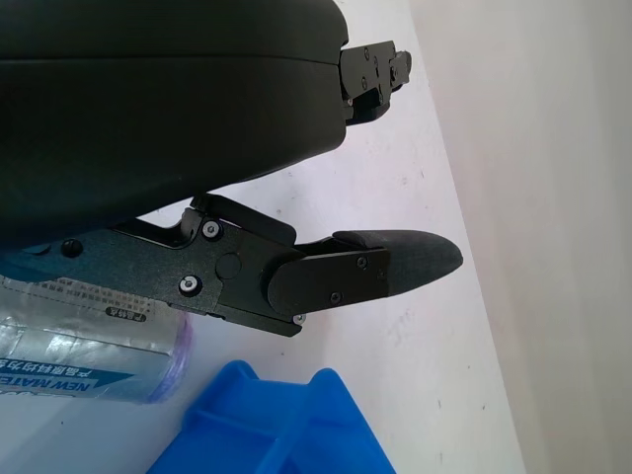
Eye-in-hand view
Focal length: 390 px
Query: distance camera the blue tray near [277, 429]
Roughly is fine. Reply in plain English.
Result: The camera sees the blue tray near [277, 429] at a depth of 15 centimetres.
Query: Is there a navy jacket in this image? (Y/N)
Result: N
